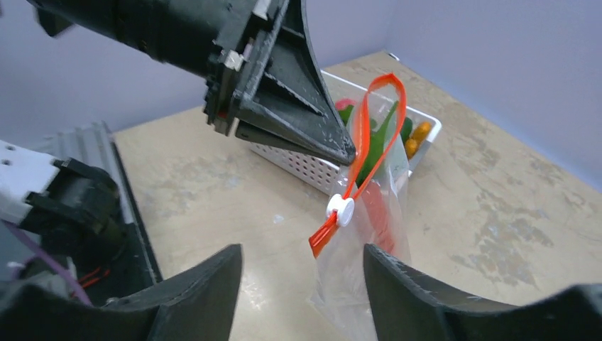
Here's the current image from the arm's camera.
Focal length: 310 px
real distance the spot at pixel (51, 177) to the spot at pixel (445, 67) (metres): 0.79
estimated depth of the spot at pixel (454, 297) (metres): 0.08
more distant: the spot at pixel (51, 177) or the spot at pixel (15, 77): spot at pixel (15, 77)
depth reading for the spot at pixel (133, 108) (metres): 0.62
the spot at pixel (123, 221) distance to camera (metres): 0.46
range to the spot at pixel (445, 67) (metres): 0.75
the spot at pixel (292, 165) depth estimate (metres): 0.52
